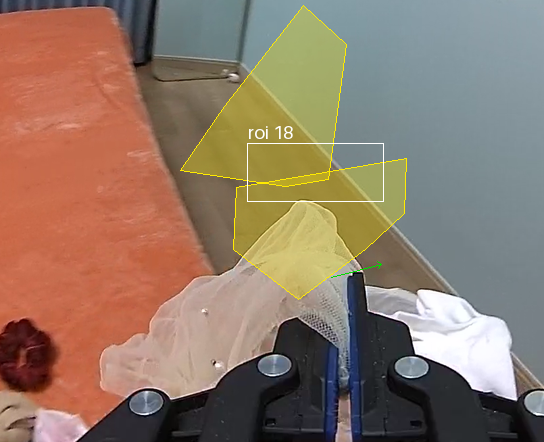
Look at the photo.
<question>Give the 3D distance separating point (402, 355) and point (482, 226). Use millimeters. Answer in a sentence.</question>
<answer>The direct distance between point (402, 355) and point (482, 226) works out to 1111 mm.</answer>
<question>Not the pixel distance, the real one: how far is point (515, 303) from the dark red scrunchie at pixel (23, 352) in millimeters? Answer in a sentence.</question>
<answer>The dark red scrunchie at pixel (23, 352) lies at a distance from point (515, 303) of about 1121 mm.</answer>
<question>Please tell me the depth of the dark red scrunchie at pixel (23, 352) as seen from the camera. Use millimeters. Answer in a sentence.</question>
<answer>Seen from the camera, the dark red scrunchie at pixel (23, 352) lies at a depth of 388 mm.</answer>
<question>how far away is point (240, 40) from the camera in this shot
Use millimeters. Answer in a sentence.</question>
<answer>The photo places point (240, 40) at a depth of 2113 mm.</answer>
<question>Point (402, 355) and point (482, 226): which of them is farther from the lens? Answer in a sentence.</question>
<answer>Between point (402, 355) and point (482, 226), the more distant from the lens is point (482, 226).</answer>
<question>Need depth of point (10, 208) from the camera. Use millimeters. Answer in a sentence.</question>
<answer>The scene depth at point (10, 208) is 551 mm.</answer>
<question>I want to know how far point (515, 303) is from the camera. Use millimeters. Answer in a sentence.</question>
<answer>Point (515, 303) lies at roughly 995 mm from the camera.</answer>
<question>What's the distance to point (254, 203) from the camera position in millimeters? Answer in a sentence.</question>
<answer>Point (254, 203) appears at a camera distance of 1436 mm.</answer>
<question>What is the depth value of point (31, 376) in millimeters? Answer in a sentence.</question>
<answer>From the lens, point (31, 376) is about 372 mm away.</answer>
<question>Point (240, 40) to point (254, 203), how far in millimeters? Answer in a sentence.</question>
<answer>The real-world distance between point (240, 40) and point (254, 203) is approximately 1137 mm.</answer>
